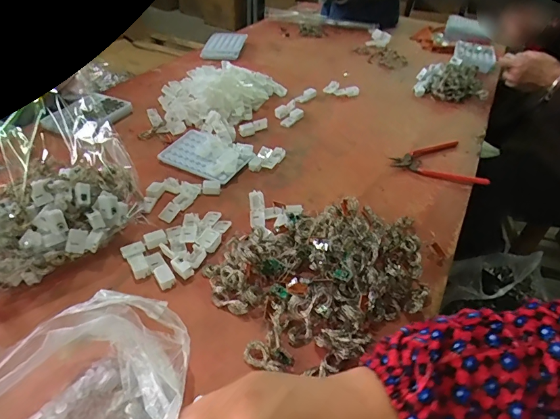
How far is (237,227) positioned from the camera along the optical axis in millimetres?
504

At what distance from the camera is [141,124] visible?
2.234 feet

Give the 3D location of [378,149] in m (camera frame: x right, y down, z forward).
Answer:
(0.166, -0.102, 0.646)

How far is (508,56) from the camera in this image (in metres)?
0.827

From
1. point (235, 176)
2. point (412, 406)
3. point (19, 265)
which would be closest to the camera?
point (412, 406)

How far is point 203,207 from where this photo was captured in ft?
1.745

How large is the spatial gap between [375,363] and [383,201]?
31.8cm

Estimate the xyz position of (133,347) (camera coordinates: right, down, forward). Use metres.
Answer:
(-0.130, 0.123, 0.339)

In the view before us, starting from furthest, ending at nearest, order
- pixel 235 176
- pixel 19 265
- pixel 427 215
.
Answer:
pixel 235 176
pixel 427 215
pixel 19 265

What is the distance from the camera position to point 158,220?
513 mm

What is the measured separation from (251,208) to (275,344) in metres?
0.206

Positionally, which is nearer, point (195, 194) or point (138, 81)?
point (195, 194)

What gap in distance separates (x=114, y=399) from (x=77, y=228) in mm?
198

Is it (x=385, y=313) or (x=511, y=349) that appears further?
(x=385, y=313)

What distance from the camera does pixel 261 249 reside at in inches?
17.75

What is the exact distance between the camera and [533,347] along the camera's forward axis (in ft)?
0.893

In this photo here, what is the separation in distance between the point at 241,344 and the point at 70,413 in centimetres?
15.7

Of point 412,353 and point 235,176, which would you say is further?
point 235,176

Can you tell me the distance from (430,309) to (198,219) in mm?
302

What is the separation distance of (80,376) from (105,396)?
0.034m

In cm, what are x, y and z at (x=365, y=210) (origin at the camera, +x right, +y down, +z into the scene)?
(11.6, 0.1, 51.6)

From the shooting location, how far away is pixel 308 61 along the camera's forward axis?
90.7 centimetres

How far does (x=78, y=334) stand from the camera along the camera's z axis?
1.102 ft
